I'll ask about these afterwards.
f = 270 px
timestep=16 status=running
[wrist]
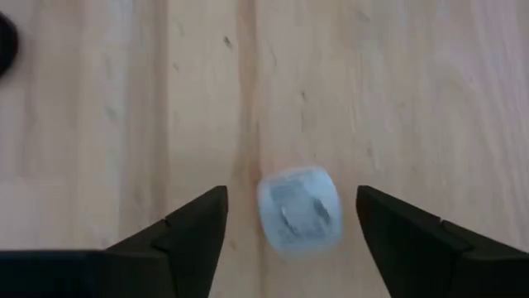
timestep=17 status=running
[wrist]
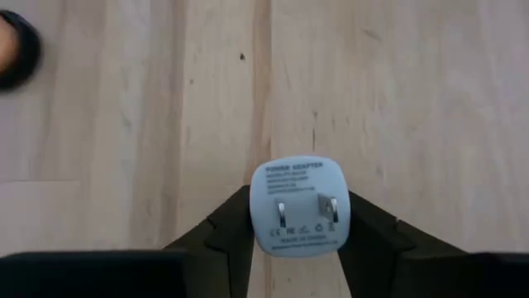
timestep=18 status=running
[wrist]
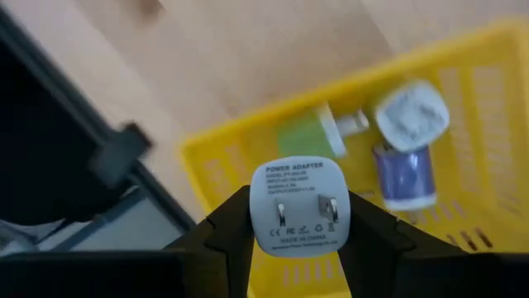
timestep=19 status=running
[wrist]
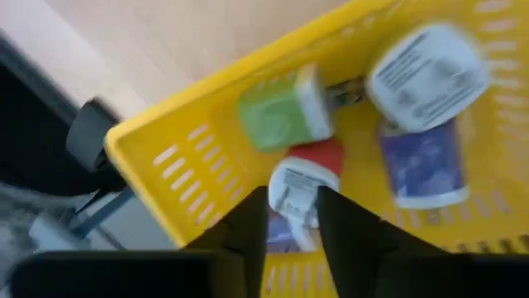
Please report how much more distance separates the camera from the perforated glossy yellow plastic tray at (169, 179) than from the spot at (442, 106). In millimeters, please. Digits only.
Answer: 46
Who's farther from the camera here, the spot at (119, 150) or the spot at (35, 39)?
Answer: spot at (35, 39)
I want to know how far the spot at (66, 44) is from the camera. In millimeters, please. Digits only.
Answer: 173
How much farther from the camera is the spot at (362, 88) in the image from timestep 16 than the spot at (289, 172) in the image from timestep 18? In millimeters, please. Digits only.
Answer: 60
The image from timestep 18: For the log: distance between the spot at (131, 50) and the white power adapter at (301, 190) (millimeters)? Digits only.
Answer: 177
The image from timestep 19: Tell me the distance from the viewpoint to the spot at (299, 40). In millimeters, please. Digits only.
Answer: 80
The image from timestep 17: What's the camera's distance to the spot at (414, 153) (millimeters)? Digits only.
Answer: 140
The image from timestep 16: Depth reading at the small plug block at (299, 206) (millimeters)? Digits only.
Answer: 103
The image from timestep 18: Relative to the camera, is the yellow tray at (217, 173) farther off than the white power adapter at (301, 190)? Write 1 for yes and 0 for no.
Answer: 1
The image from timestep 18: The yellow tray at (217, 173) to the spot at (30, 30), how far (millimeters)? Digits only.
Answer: 181
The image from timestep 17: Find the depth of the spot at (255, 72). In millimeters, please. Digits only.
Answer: 150
